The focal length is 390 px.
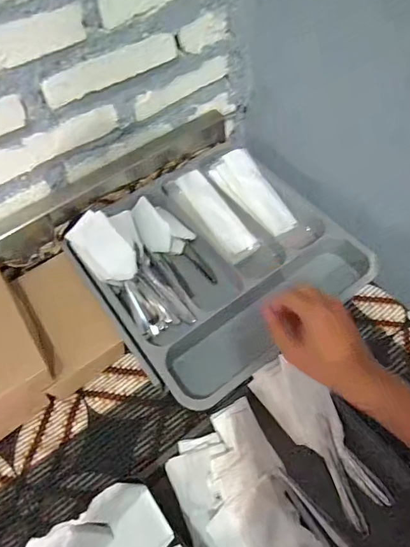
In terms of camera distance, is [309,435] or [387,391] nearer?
[387,391]

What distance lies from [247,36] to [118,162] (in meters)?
0.27

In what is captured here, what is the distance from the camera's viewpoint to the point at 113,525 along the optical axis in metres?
0.41

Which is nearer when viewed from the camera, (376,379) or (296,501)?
(376,379)

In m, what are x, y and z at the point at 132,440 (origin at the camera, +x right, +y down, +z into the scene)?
(-0.088, 0.204, 0.474)

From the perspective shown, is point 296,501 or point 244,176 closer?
point 296,501

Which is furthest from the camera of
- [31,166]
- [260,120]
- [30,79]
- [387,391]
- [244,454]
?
[260,120]

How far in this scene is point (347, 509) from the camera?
0.41 meters

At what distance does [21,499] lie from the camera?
0.45 meters

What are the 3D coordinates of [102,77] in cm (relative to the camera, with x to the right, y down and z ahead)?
(-13.3, -25.3, 49.7)

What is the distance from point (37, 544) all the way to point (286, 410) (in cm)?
27.3

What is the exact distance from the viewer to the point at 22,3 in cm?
40.2

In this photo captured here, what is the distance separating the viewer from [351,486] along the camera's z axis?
0.42 metres

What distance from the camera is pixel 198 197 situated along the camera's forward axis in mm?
587

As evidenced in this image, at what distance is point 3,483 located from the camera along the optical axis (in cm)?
45.8

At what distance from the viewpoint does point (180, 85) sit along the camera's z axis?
0.58 m

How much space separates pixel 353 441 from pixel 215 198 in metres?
0.37

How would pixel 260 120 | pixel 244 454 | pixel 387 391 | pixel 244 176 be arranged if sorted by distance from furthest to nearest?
1. pixel 260 120
2. pixel 244 176
3. pixel 244 454
4. pixel 387 391

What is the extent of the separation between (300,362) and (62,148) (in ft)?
1.40

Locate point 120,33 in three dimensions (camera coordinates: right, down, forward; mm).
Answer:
(-105, -297, 476)

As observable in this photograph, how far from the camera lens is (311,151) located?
0.65 meters

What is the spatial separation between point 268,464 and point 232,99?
0.56 m

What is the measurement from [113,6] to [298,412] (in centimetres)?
51.9
